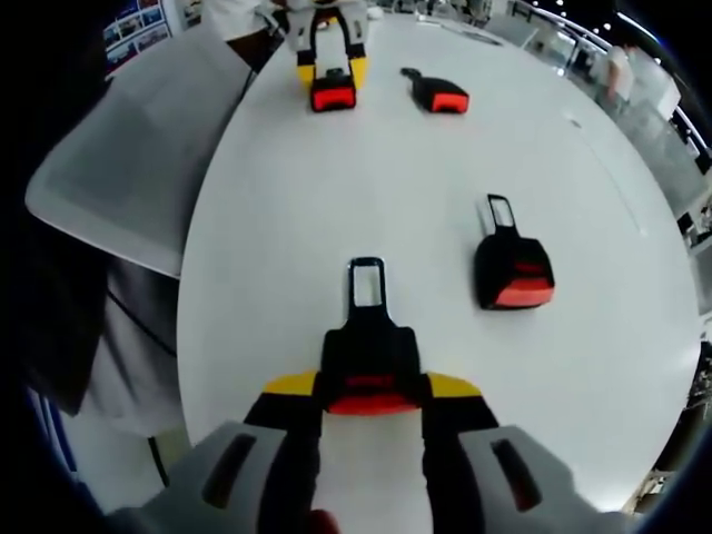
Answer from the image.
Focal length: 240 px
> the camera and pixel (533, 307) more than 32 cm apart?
no
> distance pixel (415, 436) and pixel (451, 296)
around 9.2 cm
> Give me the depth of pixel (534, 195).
around 17.3 cm
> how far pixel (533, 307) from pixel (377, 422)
around 12.8 cm
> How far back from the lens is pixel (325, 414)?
around 12.1 cm
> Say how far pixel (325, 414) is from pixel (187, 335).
around 11.9 cm
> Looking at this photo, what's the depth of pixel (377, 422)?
around 11.9 cm
